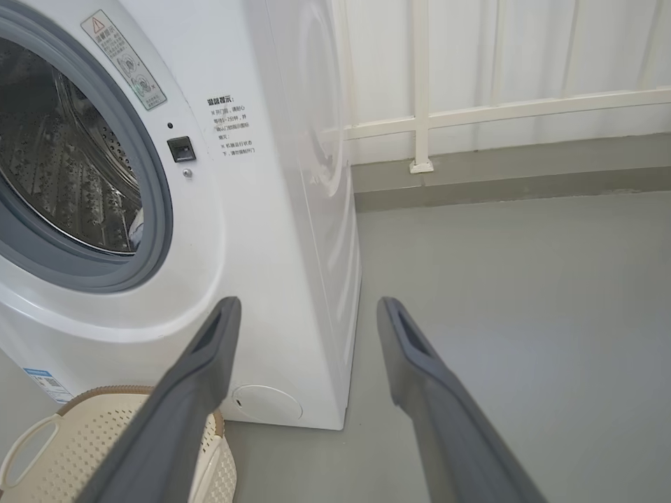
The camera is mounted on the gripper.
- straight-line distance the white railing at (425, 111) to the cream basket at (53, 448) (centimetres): 109
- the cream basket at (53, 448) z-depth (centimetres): 45
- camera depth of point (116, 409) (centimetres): 51
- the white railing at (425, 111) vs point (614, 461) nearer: point (614, 461)
